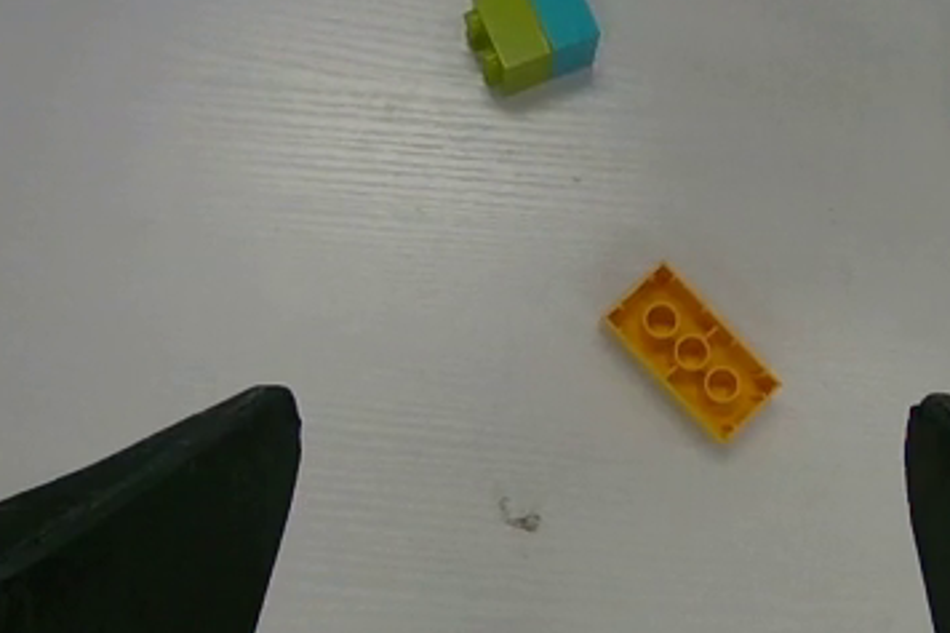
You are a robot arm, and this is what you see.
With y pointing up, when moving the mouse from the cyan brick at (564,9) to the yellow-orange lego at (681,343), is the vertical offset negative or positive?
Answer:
Negative
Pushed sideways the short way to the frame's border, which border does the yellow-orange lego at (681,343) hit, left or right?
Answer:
Right
